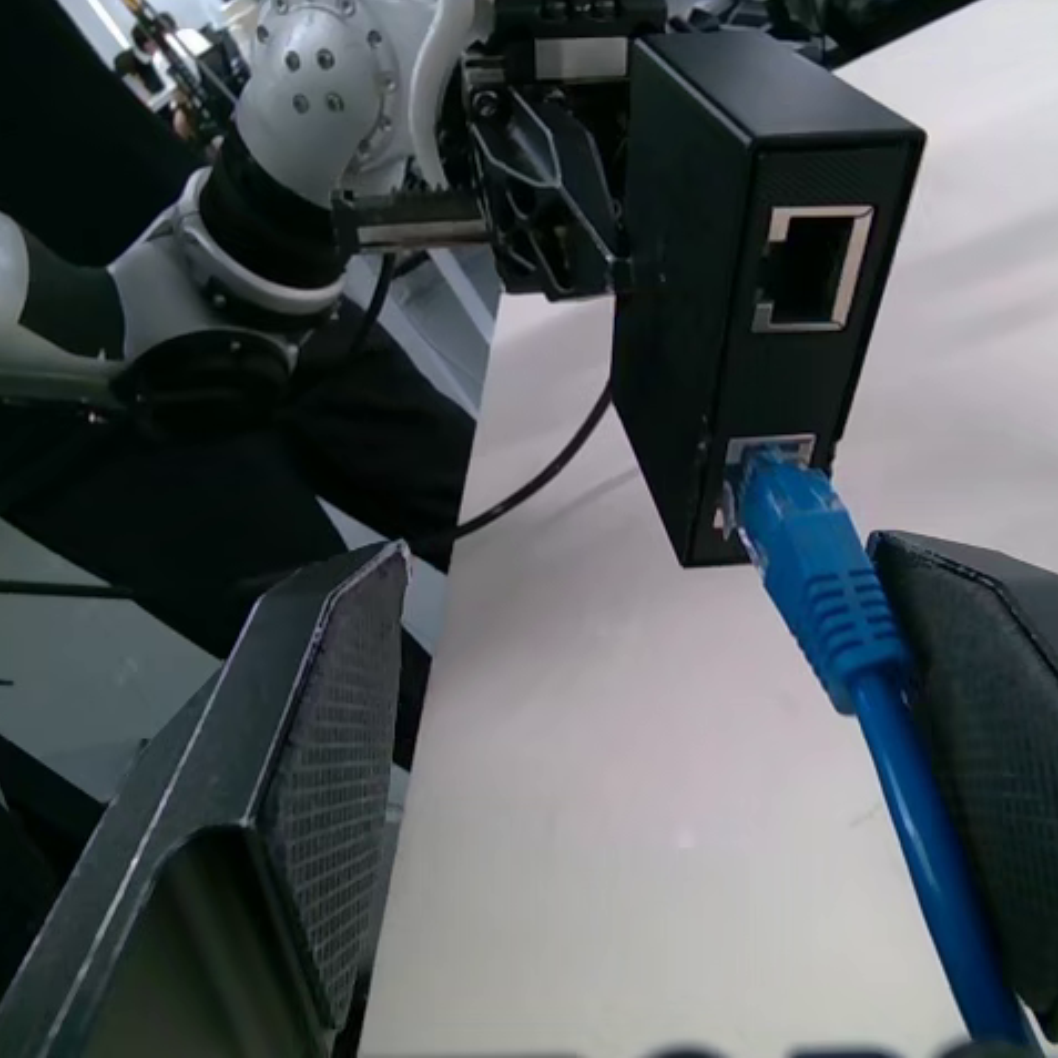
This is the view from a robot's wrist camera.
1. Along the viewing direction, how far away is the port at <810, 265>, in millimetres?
~98 mm
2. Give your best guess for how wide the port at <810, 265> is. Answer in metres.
~0.011 m
